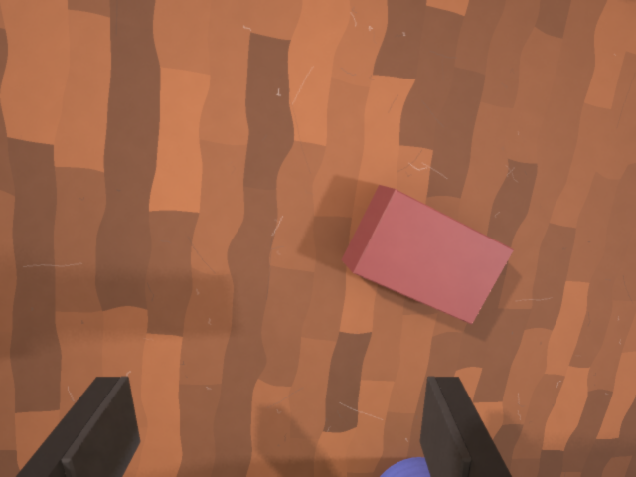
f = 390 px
**Question:** Work out how far the block @ (425, 254) is from the camera's viewpoint.
**Answer:** Approximately 0.145m.

**Question:** Which of the spot at (395, 117) or the spot at (633, 353) is the shorter distance from the camera?
**Answer:** The spot at (395, 117).

**Question:** What's the distance from my viewpoint to the spot at (501, 360)?
**Answer:** Approximately 0.186m.

**Question:** closer one? the spot at (118, 7) / the spot at (80, 366)
**Answer:** The spot at (118, 7).

**Question:** Distance of the spot at (464, 113) from the lens?
**Answer:** Approximately 0.155m.

**Question:** How far from the camera would you say the spot at (185, 113) is?
**Answer:** Approximately 0.137m.

**Question:** Length of the straight line joining the spot at (118, 7) and the block @ (425, 254)?
**Answer:** Approximately 0.135m.

